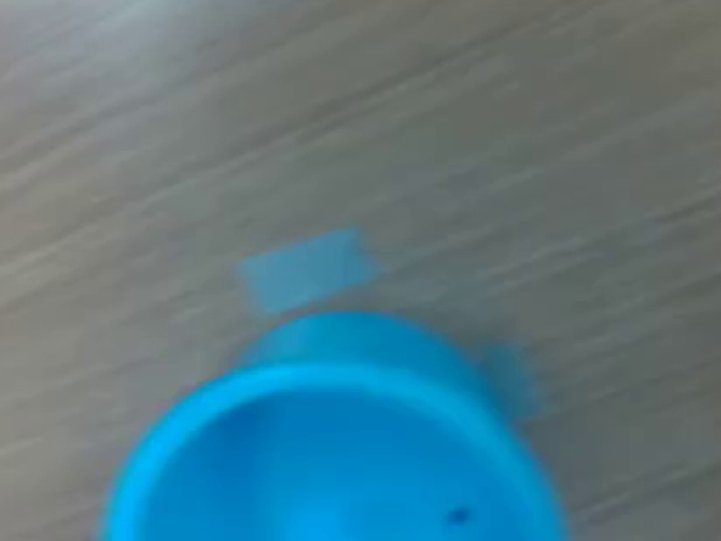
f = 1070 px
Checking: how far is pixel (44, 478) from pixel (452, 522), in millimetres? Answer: 117
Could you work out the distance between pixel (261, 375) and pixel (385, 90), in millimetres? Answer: 93
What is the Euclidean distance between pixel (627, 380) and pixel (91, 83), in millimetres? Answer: 162
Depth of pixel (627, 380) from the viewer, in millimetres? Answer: 291
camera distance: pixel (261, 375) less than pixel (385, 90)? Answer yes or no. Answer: yes
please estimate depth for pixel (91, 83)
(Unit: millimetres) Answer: 283
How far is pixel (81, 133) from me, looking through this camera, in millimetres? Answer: 286
